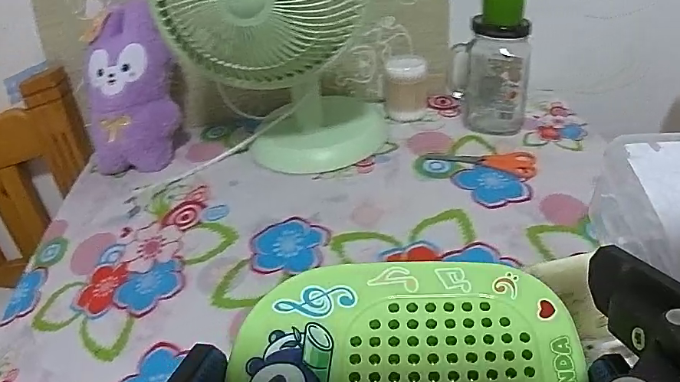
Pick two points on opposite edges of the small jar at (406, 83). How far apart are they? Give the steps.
True span ≈ 8.7 cm
Endpoints: (406, 55), (406, 121)
Span in the image = 121 - 55 = 66 px
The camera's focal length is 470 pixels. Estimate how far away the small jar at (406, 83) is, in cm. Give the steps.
Distance = focal length * true span / span in the image = 470 * 8.7 / 66 = 62.0 cm
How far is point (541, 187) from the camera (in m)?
0.487
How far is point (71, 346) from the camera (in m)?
0.326
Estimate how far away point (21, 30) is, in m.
0.469
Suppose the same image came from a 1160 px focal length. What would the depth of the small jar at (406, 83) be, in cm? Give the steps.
Distance = focal length * true span / span in the image = 1160 * 8.7 / 66 = 152.9 cm
